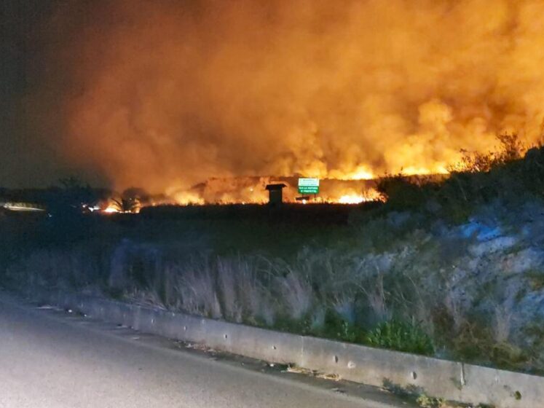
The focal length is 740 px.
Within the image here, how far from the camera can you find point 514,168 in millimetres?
14321

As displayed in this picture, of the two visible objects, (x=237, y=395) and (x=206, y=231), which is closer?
(x=237, y=395)

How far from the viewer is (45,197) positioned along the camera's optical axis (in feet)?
113

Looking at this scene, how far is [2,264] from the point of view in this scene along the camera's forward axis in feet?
97.7

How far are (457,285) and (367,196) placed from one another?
678 inches

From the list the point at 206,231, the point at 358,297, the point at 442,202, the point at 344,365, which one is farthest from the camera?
the point at 206,231

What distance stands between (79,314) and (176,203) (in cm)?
3292

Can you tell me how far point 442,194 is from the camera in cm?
1618

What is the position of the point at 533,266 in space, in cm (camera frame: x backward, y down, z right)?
(-1150, 96, 404)

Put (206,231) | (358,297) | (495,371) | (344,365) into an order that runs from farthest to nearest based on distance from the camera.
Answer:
(206,231) > (358,297) > (344,365) > (495,371)

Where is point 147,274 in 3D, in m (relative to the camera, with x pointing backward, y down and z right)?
(-20.35, 1.94, -3.43)

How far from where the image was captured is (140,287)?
59.4 feet

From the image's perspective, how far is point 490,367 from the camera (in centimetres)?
819

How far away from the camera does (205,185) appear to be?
54783mm

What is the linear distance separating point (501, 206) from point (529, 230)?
4.41ft

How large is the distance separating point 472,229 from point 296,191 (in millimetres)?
30123

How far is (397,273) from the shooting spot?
1382 centimetres

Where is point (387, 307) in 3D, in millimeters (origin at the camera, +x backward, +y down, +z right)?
(-11689, 1636, 1825)

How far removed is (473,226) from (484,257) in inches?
68.5

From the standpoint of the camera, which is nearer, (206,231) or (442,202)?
(442,202)

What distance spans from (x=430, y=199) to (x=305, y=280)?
4053 mm

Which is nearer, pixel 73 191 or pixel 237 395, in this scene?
pixel 237 395

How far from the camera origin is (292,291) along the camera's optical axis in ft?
43.2
